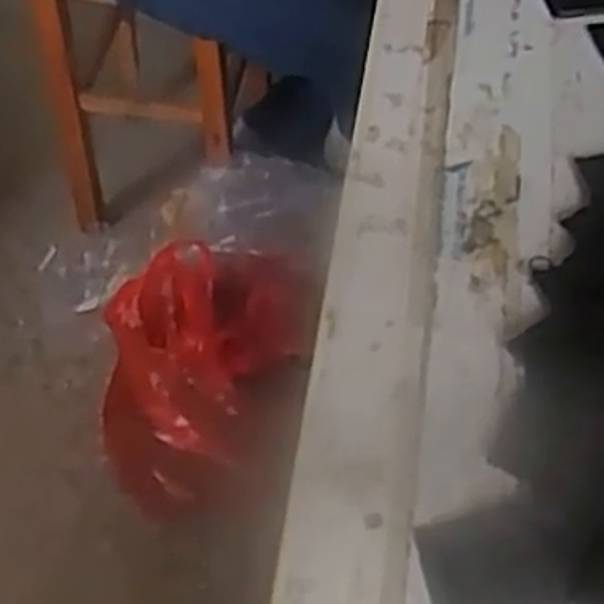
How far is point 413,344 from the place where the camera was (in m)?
0.483

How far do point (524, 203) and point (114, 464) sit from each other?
843mm

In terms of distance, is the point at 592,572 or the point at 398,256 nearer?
the point at 592,572

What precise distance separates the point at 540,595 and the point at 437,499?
58 mm

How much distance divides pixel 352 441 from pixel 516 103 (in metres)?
0.254

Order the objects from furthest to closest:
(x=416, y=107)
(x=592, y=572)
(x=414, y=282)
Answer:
1. (x=416, y=107)
2. (x=414, y=282)
3. (x=592, y=572)

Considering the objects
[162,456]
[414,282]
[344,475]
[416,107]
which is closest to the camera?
[344,475]

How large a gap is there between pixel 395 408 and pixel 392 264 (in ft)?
0.281

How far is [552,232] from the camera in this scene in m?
0.521

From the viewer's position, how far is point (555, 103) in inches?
23.09

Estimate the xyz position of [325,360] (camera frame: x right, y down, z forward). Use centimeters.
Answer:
(1.1, 2.7, 47.2)

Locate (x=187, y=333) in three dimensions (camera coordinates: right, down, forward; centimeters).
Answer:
(-11.7, 3.3, 106.8)

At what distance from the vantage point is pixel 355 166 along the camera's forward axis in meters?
0.563

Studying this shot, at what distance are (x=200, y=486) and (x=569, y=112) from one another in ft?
2.442

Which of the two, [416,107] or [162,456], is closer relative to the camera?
[416,107]

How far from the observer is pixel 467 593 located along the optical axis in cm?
39.9

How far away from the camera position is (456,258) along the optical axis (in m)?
0.517

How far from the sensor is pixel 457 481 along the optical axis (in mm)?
428

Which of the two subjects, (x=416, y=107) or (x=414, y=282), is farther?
(x=416, y=107)

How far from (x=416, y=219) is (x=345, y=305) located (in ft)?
0.240

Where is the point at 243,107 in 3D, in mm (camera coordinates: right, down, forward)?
(-80, -273, 1456)

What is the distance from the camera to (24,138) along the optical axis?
1.649m

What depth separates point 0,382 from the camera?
1429 millimetres
